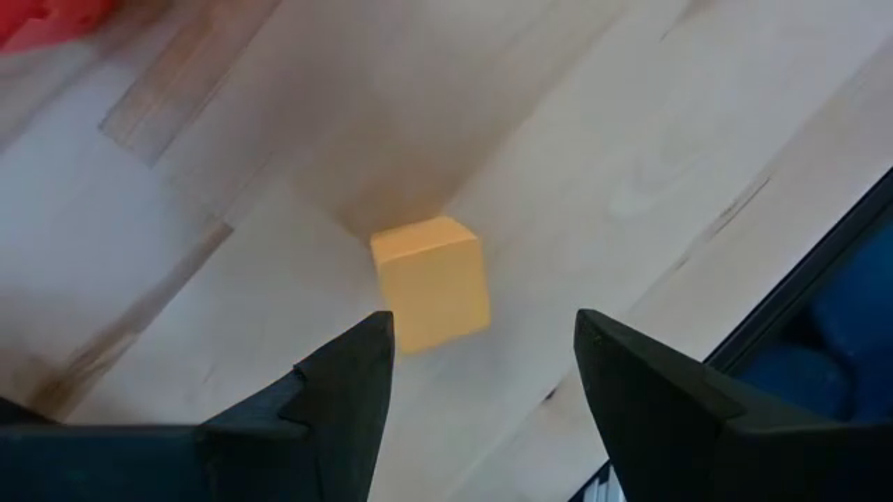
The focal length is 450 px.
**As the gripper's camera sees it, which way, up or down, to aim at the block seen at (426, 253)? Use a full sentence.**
From the wrist cam's viewpoint, getting the tool on the block seen at (426, 253) means going up.

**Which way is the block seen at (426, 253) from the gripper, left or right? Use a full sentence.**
To grasp the block seen at (426, 253), the jaws have to slide left.

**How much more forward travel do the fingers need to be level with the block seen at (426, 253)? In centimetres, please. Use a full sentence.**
Along the gripper's pointing direction, the block seen at (426, 253) lies ahead of the fingertips by 1.7 cm.

